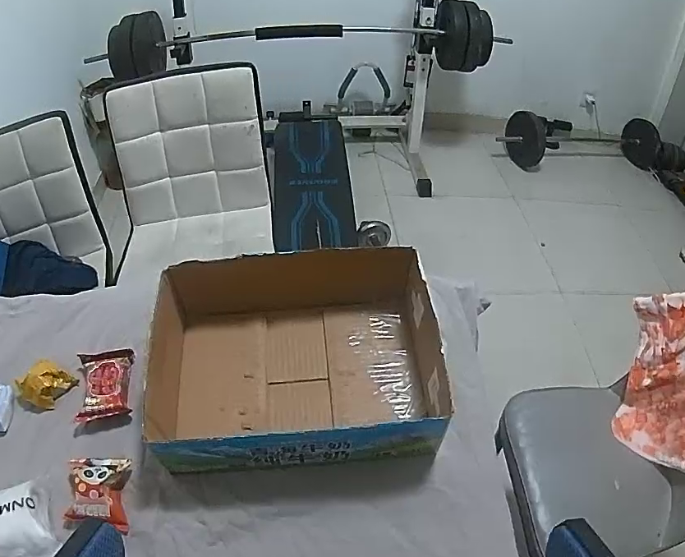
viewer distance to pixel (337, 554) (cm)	50.7
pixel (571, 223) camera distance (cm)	214.7
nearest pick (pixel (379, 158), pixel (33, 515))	pixel (33, 515)
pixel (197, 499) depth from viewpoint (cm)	54.7
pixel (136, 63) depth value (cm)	176.4
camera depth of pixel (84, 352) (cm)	69.6
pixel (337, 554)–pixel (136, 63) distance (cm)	189.6
